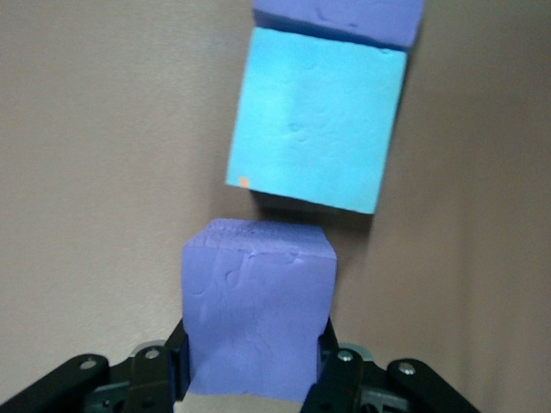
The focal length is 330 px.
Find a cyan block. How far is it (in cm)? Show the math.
Location: (318, 105)
Edge pixels: (299, 199), (331, 40)
Size in the image = √((331 - 299)² + (199 - 40)²) = 162 px
Real size ≈ 6.1 cm
Distance from the camera = focal length · real size / size in the image = 330 · 6.1 / 162 = 12.4 cm
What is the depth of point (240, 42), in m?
0.179
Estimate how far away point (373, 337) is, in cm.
19.6
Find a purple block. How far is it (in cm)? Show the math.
Location: (259, 279)
Edge pixels: (183, 303), (328, 314)
Size in the image = √((328 - 183)² + (314 - 303)²) = 145 px
Real size ≈ 5.5 cm
Distance from the camera = focal length · real size / size in the image = 330 · 5.5 / 145 = 12.5 cm
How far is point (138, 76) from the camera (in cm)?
17.8
